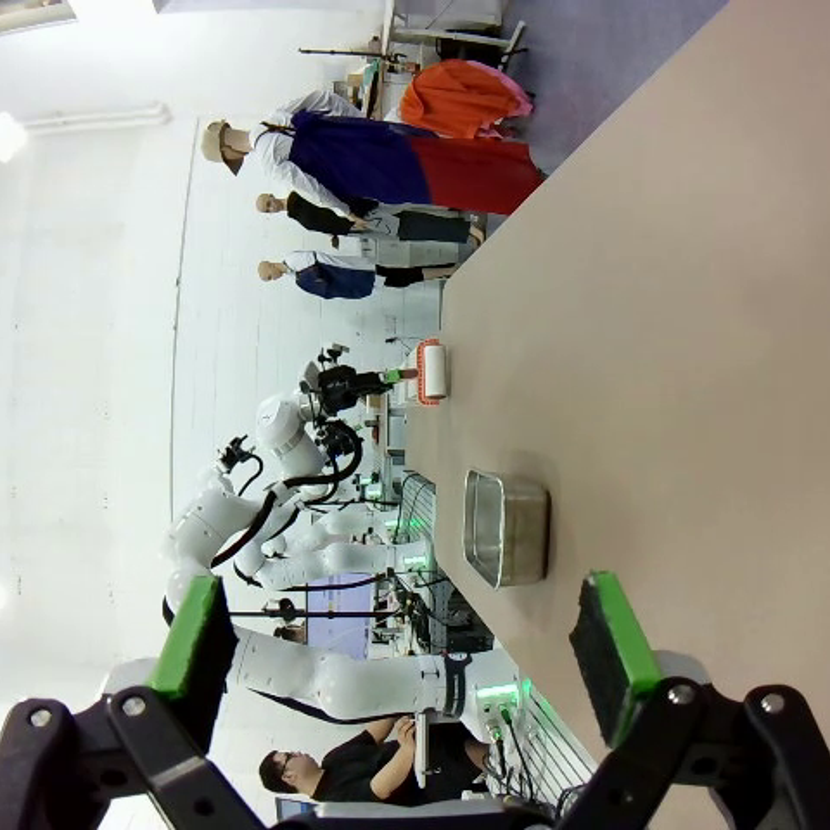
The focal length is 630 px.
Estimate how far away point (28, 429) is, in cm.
401.7
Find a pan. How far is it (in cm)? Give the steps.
Pixel: (507, 528)
Endpoints: (507, 474), (507, 587)
Span in the image = 587 - 474 = 113 px
Physical span ≈ 12.3 cm
Depth = focal length · physical span / span in the image = 630 · 12.3 / 113 = 68.6 cm
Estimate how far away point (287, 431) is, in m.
1.285
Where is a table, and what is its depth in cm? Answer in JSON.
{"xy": [758, 346], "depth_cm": 33.6}
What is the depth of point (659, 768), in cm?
7.9
